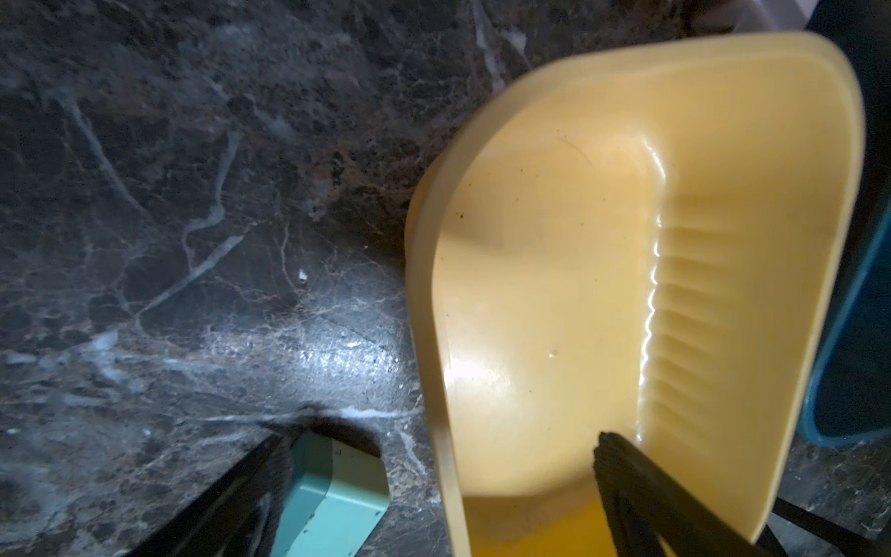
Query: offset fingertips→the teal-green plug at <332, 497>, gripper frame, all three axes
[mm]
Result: 44 mm left, 47 mm down, 13 mm forward.
